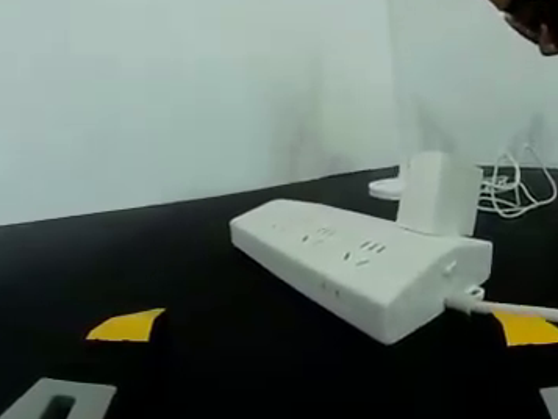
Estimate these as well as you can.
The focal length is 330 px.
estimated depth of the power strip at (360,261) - 176 mm.
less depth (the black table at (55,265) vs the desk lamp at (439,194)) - The desk lamp.
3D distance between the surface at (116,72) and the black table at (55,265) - 384 mm.
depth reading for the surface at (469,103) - 712 mm.
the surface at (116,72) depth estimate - 510 mm.
